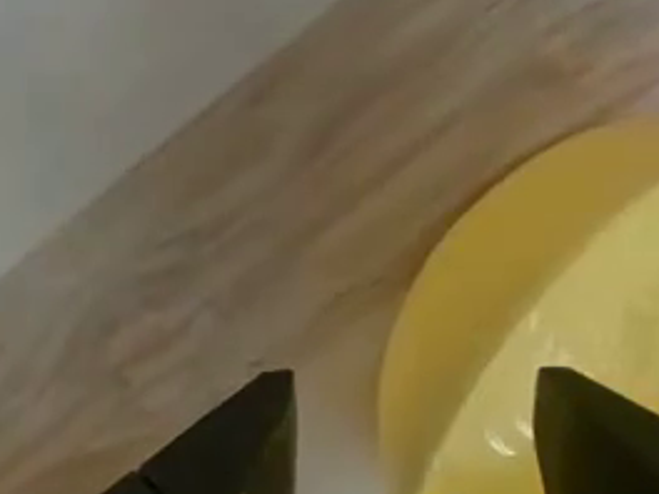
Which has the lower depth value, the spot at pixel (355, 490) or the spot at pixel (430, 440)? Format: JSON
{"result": "spot at pixel (430, 440)"}
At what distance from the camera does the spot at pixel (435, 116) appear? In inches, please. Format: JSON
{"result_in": 5.2}
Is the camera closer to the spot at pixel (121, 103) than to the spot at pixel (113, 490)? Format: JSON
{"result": false}
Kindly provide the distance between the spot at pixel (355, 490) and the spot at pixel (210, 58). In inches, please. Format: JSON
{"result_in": 3.4}
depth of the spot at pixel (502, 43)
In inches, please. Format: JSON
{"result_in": 5.1}
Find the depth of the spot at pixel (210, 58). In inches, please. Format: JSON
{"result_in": 4.7}
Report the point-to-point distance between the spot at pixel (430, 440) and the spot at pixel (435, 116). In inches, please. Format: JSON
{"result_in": 2.2}
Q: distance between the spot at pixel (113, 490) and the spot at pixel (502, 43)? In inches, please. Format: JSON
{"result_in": 3.7}
